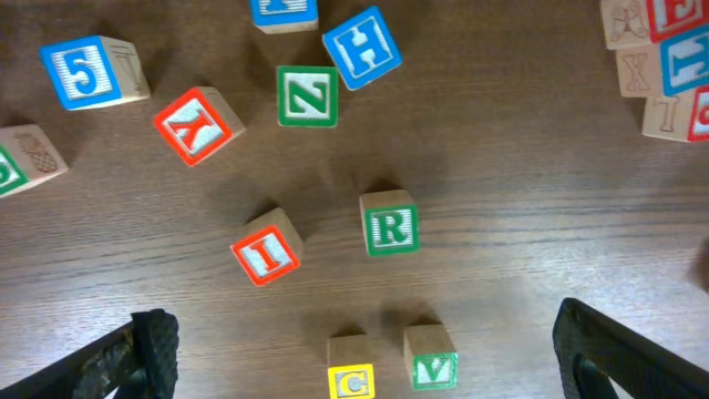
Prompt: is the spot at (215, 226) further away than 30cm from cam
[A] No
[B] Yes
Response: A

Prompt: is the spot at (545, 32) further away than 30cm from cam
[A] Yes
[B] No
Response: B

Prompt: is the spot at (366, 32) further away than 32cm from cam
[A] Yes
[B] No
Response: B

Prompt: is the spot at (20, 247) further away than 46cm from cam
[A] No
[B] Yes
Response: A

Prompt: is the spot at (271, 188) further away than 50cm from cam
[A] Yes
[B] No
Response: B

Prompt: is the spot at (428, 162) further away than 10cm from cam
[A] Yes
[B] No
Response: A

